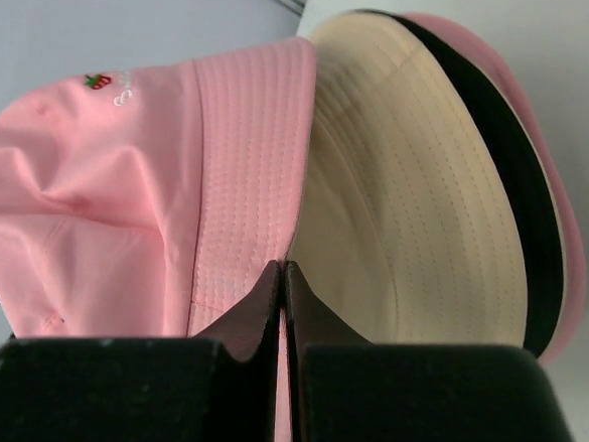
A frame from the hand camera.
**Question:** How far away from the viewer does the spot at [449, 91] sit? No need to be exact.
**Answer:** 0.18 meters.

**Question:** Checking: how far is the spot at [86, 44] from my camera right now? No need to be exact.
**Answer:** 0.70 meters.

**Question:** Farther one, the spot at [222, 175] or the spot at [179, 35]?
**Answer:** The spot at [179, 35].

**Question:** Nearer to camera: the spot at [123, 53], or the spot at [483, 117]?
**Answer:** The spot at [483, 117].

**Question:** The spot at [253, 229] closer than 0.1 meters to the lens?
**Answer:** No.

